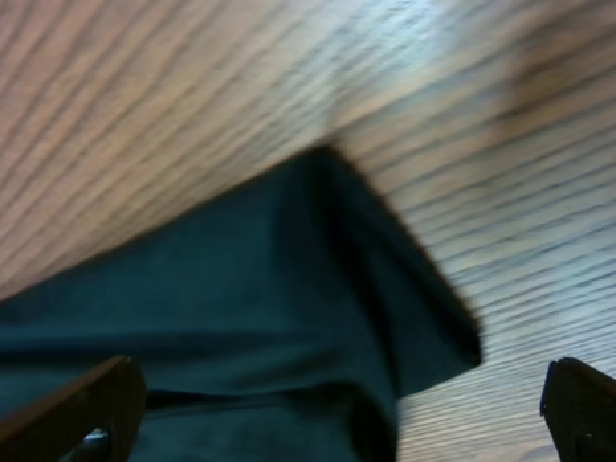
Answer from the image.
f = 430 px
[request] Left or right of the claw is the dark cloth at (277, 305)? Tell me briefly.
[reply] Going by the photo, left.
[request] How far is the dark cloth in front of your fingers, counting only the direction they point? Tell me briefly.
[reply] Approx. 81mm.
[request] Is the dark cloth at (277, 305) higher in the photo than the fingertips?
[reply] Yes.
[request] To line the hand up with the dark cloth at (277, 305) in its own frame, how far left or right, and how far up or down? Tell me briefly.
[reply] You'd move 29mm left and 38mm down.
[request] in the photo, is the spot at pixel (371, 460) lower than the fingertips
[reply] Yes.
